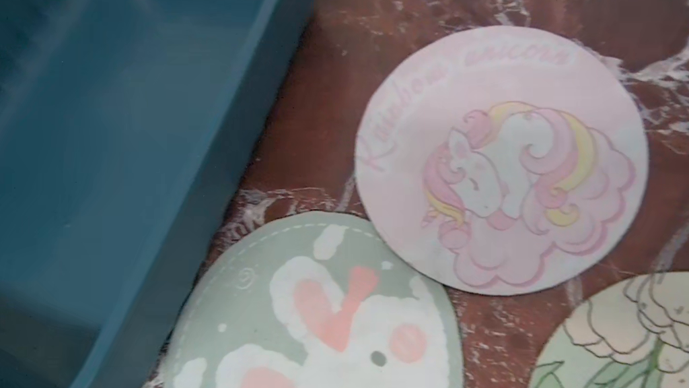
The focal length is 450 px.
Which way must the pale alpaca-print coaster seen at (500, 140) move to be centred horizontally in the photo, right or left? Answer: left
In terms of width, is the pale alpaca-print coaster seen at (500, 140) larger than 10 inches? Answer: no
